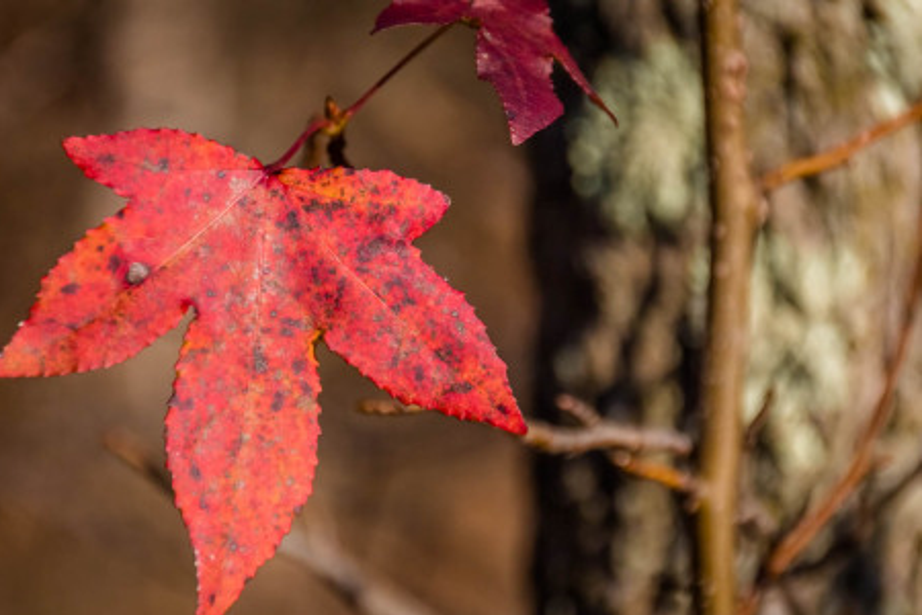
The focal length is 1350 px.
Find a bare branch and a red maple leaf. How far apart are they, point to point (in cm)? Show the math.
Bare branch: at (605, 439), depth ≈ 30.1 cm
Red maple leaf: at (257, 322), depth ≈ 27.7 cm
Difference across the image ≈ 7.9 cm
Depth difference = 30.1 - 27.7 = 2.4 cm
Straight-line distance = √(difference across the image² + depth difference²) = √(7.9² + 2.4²) = 8.3 cm
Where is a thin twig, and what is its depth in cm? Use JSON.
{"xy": [363, 591], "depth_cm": 40.8}
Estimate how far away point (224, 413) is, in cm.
26.6
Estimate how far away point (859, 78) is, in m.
0.40
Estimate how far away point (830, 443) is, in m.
0.40
